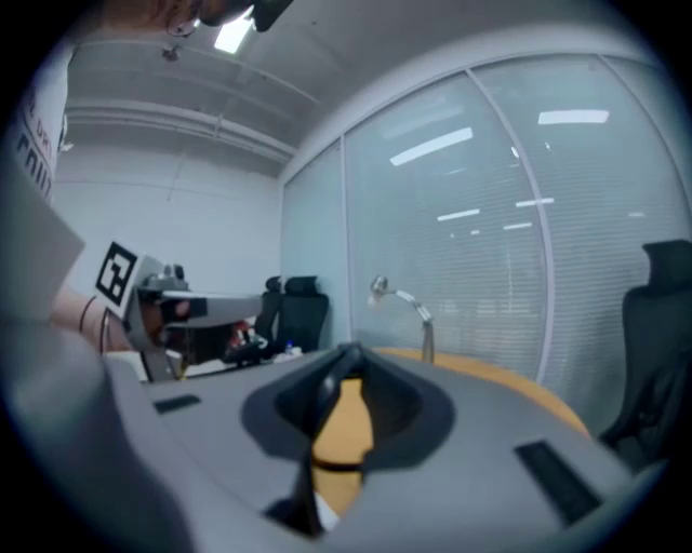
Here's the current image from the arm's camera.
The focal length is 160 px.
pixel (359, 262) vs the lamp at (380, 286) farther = pixel (359, 262)
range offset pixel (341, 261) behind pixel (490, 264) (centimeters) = 62.0
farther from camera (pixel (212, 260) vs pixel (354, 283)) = pixel (212, 260)
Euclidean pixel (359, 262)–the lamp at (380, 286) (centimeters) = 55.9
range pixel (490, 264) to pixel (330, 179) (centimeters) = 132.2
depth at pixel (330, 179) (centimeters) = 131.3
